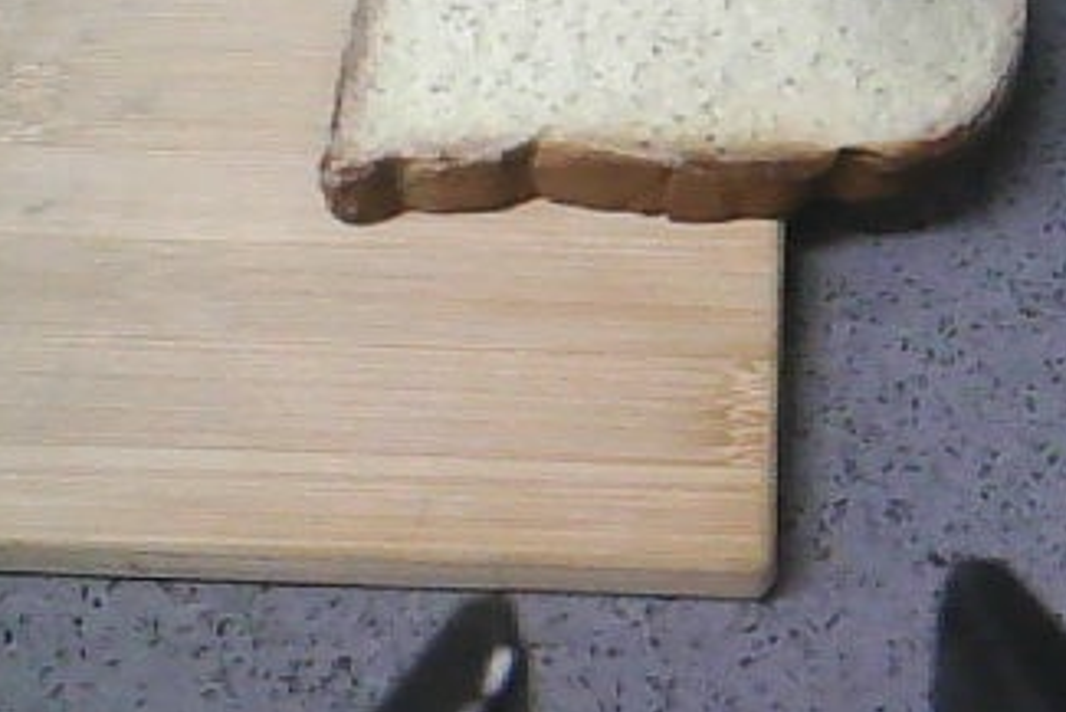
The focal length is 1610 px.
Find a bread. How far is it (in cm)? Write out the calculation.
Position in the image: (700, 4)
Opposite edges: (359, 4), (1021, 4)
Span in the image = 1021 - 359 = 662 px
Real span ≈ 13.6 cm
Depth = focal length · real span / span in the image = 1610 · 13.6 / 662 = 33.1 cm
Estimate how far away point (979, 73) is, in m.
0.32
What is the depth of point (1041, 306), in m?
0.33
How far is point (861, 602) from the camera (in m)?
0.29
